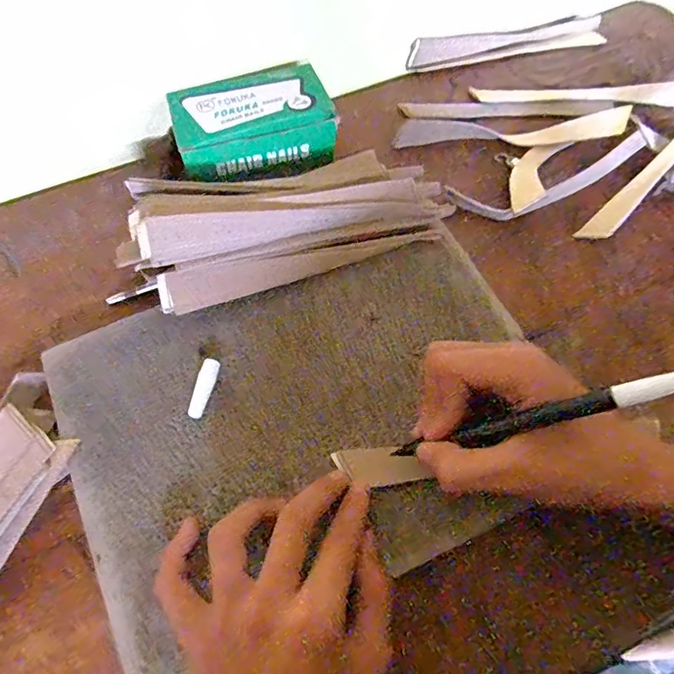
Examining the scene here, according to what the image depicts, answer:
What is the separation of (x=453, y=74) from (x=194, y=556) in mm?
458

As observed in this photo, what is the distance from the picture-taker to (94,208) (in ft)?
1.278

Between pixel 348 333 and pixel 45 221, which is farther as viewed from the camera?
pixel 45 221

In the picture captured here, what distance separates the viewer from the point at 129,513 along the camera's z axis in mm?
270

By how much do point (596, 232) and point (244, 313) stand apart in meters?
0.273

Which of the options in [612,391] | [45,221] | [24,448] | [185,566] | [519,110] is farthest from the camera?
[519,110]

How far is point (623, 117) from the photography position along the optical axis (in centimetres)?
41.8

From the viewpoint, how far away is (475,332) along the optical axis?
0.336 m

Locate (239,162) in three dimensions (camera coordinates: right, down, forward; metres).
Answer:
(-0.076, -0.134, 0.382)

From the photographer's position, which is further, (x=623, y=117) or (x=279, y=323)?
(x=623, y=117)

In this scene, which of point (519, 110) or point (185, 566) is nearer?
point (185, 566)

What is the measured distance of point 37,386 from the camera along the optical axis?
301mm

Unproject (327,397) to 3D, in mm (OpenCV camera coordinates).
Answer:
(-7, 38, 313)

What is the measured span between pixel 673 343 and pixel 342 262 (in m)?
0.241

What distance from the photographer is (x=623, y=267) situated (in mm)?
395

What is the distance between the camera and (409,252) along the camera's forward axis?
14.02 inches

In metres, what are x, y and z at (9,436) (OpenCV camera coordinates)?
(-0.193, 0.059, 0.279)

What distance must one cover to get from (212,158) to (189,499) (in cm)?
24.7

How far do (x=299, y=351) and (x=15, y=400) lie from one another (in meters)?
0.177

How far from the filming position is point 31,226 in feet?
1.234

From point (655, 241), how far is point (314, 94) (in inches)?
11.22

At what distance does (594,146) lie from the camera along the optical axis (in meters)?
0.427

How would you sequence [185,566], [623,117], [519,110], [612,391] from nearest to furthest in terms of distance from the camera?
[612,391] → [185,566] → [623,117] → [519,110]
